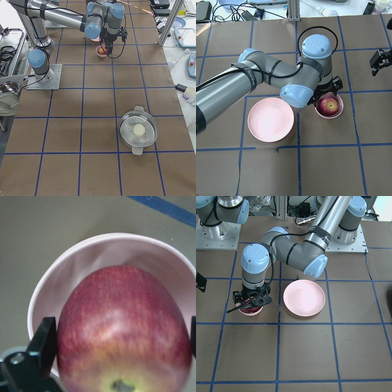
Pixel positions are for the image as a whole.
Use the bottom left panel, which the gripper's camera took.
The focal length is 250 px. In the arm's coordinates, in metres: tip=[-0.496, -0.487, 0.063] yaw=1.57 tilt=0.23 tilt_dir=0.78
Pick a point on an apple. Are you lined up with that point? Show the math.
Apple: at (124, 326)
Where the gripper would land: (122, 327)
Gap right in the picture: about -0.006 m
Gap up in the picture: about 0.021 m
Picture right, in the arm's axes = (cos(yaw), sin(yaw)) = (cos(1.57), sin(1.57)) = (0.001, 1.000)
Picture up, in the arm's axes = (-sin(yaw), cos(yaw)) = (-1.000, 0.001)
Move = gap right * picture right + gap up * picture up = -0.006 * (0.001, 1.000) + 0.021 * (-1.000, 0.001) = (-0.021, -0.006) m
Target = tip + move = (-0.496, -0.487) + (-0.021, -0.006) = (-0.517, -0.493) m
Length of the move = sqrt((-0.021)^2 + (-0.006)^2) = 0.022 m
Lined up (within 0.02 m)? 0.022 >= 0.02, so no
